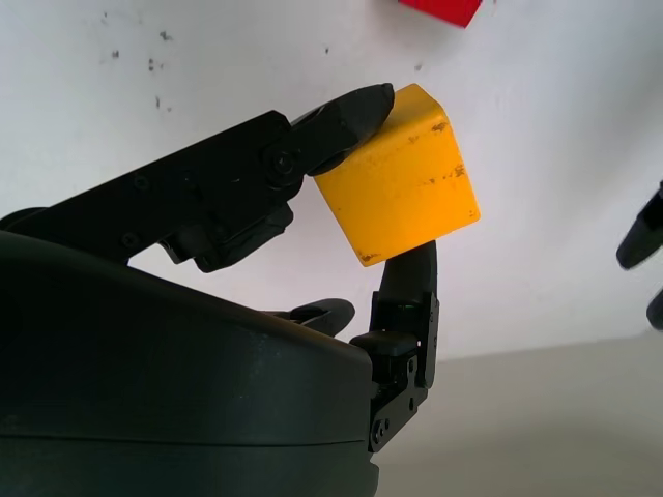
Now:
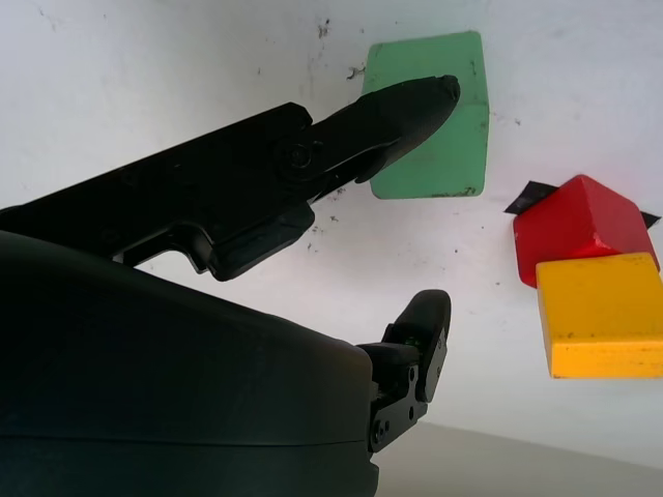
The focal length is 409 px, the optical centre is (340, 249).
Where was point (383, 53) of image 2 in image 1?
out of view
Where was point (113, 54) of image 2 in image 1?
out of view
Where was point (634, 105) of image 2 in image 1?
out of view
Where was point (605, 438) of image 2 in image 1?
[565, 316]
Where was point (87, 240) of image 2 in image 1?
on the gripper
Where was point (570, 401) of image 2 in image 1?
[517, 273]
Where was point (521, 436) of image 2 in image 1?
[490, 348]
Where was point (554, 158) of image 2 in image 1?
out of view
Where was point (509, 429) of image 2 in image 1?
[475, 342]
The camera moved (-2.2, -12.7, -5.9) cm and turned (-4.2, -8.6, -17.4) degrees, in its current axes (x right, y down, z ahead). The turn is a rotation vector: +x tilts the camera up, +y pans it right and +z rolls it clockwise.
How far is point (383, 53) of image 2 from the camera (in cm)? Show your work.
Match in image 1: out of view, so can't triangulate
Depth ≈ 16.6 cm
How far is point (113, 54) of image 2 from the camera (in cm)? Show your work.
Match in image 1: out of view, so can't triangulate
Depth ≈ 19.7 cm
